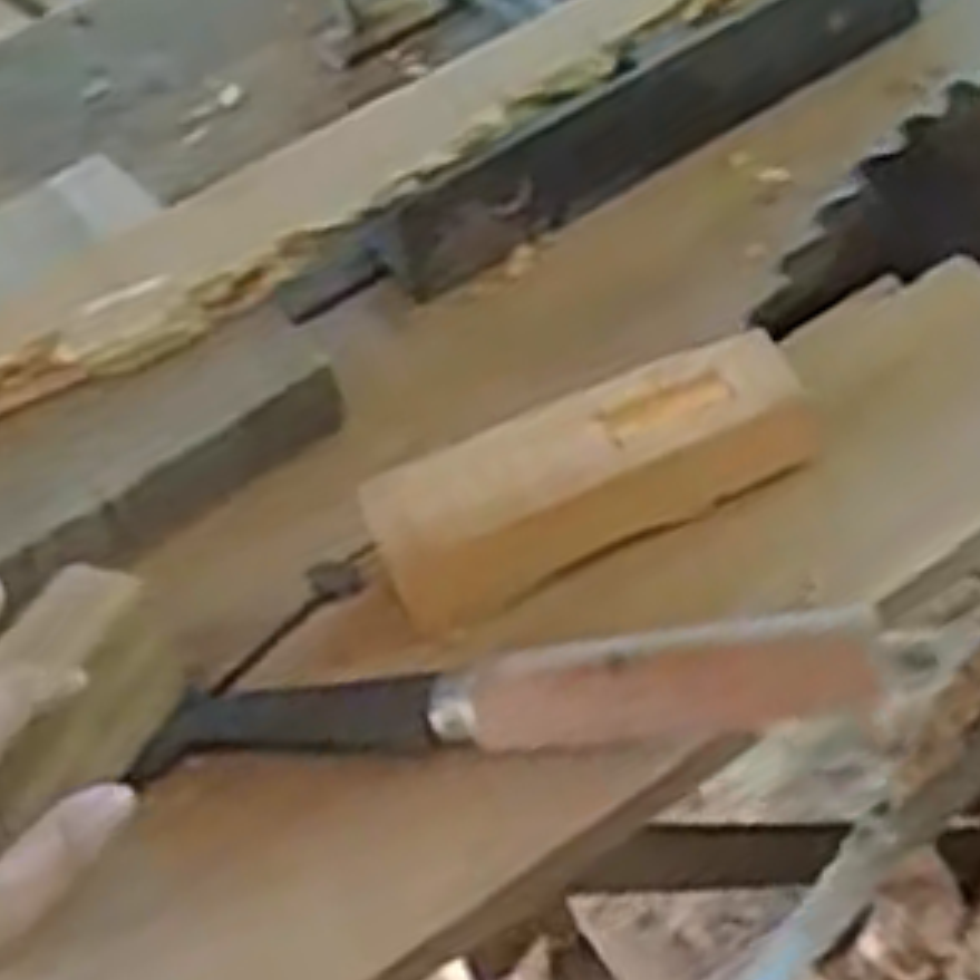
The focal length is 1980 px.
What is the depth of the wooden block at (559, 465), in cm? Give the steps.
Edges: (380, 570), (804, 388)
True size: about 15.5 cm
Size in pixels = sqrt((804 - 380)^2 + (570 - 388)^2) = 461 px
Depth = focal length * true size / size in pixels = 1980 * 15.5 / 461 = 66.6 cm
